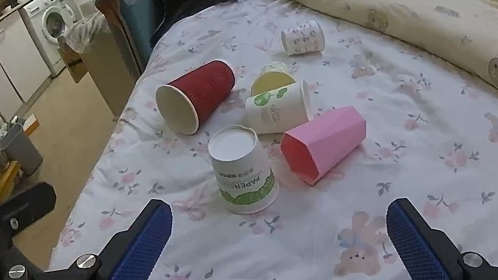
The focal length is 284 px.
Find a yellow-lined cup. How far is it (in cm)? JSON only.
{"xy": [275, 76], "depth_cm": 39.5}
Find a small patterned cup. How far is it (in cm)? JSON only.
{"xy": [303, 38], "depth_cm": 52.8}
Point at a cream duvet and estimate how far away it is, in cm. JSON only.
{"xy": [475, 11], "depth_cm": 45.9}
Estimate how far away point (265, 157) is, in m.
0.297
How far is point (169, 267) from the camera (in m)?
0.257
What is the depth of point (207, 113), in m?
0.424
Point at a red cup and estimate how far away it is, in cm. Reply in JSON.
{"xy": [196, 96], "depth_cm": 39.3}
